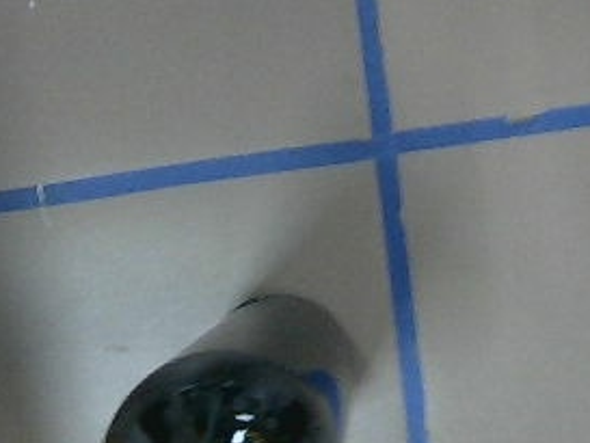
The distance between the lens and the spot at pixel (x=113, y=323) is 45.9 cm.
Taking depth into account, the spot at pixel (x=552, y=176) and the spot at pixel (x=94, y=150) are 20.3 cm apart.
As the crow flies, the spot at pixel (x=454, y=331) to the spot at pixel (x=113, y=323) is 15.4 cm.
